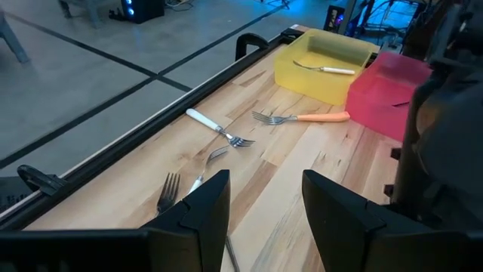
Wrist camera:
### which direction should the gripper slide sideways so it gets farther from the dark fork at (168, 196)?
Right

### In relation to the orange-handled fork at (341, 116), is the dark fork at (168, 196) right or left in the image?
Left

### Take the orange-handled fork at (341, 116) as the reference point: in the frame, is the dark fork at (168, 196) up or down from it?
Down

